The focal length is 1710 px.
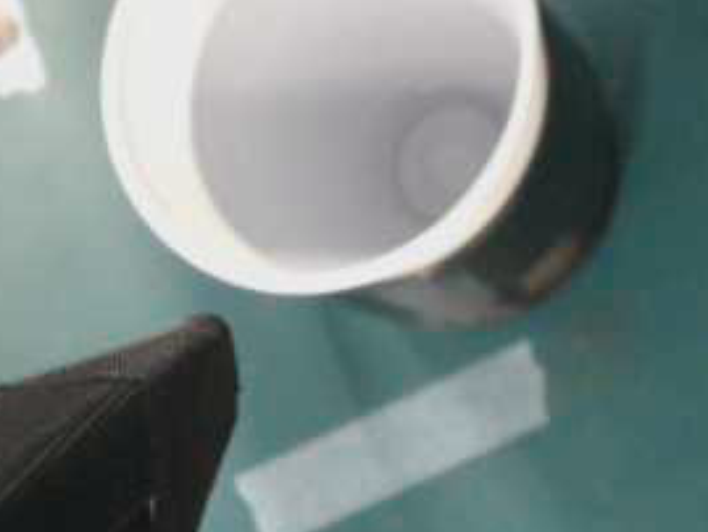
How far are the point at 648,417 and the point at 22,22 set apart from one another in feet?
0.57

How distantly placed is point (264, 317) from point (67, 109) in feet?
0.23

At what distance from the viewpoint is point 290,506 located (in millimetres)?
368

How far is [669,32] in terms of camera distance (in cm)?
36.0

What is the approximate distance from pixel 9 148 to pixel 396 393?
4.39 inches

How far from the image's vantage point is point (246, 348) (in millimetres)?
378

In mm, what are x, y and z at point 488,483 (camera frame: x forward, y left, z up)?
(355, -28, -45)

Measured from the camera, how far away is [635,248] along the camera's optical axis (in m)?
0.35

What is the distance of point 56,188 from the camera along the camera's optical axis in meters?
0.40

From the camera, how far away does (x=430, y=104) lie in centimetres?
33.9

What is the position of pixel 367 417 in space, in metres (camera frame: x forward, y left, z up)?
(0.366, -0.003, -0.032)

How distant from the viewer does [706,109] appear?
1.163 ft

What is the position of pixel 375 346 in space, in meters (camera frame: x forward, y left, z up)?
(0.368, -0.005, -0.017)

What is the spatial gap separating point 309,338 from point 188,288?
1.23 inches

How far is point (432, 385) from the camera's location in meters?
0.36

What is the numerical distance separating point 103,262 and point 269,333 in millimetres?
44

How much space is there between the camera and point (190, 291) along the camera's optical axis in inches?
15.14
